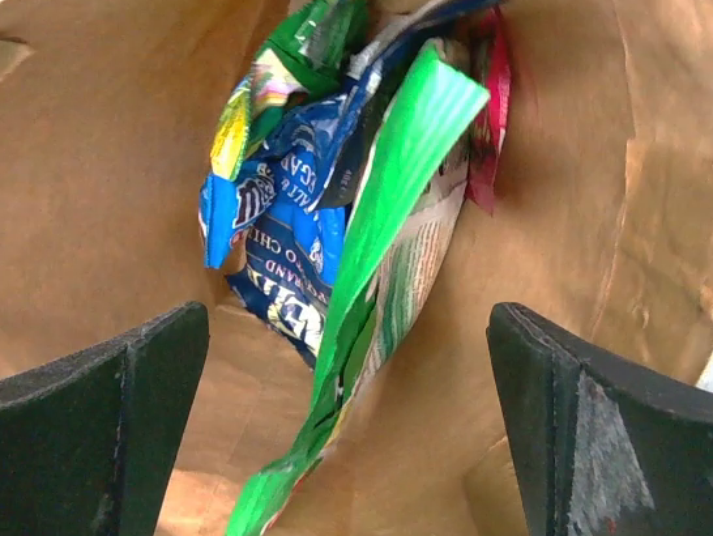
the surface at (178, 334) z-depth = 127 millimeters.
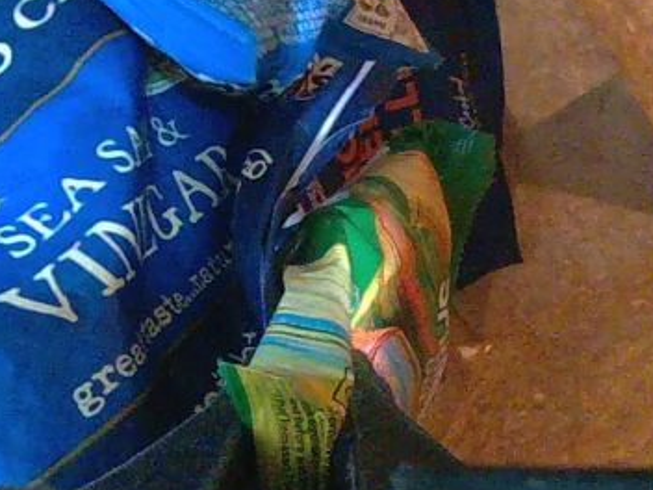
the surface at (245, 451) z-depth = 92 millimeters.
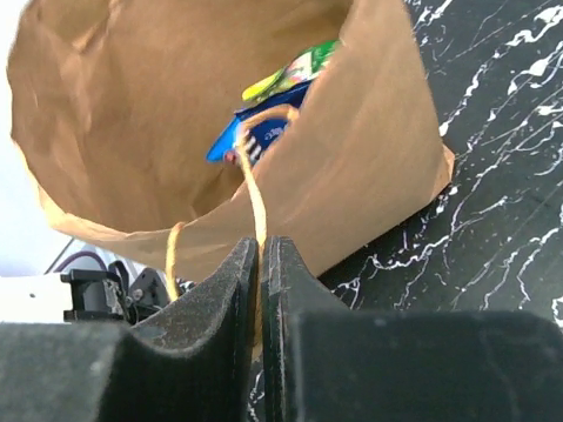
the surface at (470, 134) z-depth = 449 millimeters.
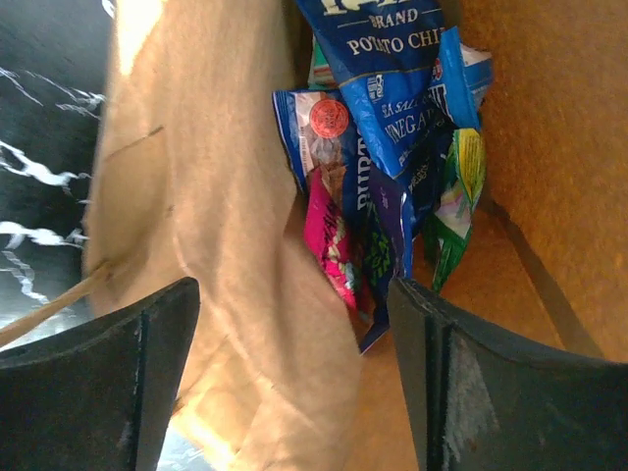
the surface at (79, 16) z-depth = 213 millimeters.
